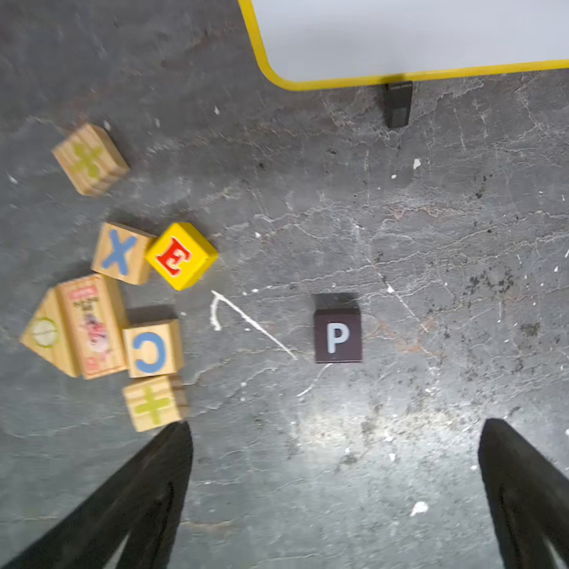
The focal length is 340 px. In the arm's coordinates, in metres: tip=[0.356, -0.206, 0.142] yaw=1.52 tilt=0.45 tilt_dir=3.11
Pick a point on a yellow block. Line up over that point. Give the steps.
Yellow block: at (156, 401)
Going straight down, the gripper lands at: (337, 335)
Gap right in the picture ≈ -0.116 m
Gap up in the picture ≈ -0.040 m
Picture right, in the arm's axes = (cos(yaw), sin(yaw)) = (cos(1.52), sin(1.52)) = (0.051, 0.999)
Picture up, in the arm's axes = (-sin(yaw), cos(yaw)) = (-0.999, 0.051)
Move = gap right × picture right + gap up × picture up = -0.116 × (0.051, 0.999) + (-0.040) × (-0.999, 0.051) = (0.034, -0.118) m
Goal = tip + move = (0.356, -0.206) + (0.034, -0.118) = (0.390, -0.324) m
Distance to move = √(0.034² + (-0.118)²) = 0.123 m
Lined up before moving (within 0.02 m)? 0.123 ≥ 0.02, so no
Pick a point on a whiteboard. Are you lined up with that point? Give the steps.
Whiteboard: at (344, 23)
Going straight down, the gripper lands at: (337, 335)
Gap right in the picture ≈ 0.004 m
Gap up in the picture ≈ 0.153 m
Picture right, in the arm's axes = (cos(yaw), sin(yaw)) = (cos(1.52), sin(1.52)) = (0.051, 0.999)
Picture up, in the arm's axes = (-sin(yaw), cos(yaw)) = (-0.999, 0.051)
Move = gap right × picture right + gap up × picture up = 0.004 × (0.051, 0.999) + 0.153 × (-0.999, 0.051) = (-0.153, 0.012) m
Goal = tip + move = (0.356, -0.206) + (-0.153, 0.012) = (0.203, -0.194) m
Distance to move = √((-0.153)² + 0.012²) = 0.153 m
Lined up (within 0.02 m)? 0.153 ≥ 0.02, so no
